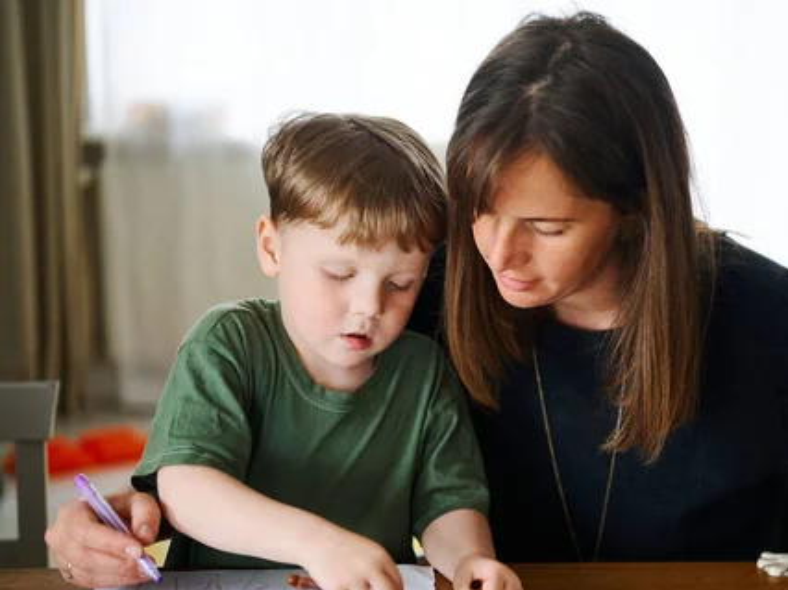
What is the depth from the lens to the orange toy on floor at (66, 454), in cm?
349.7
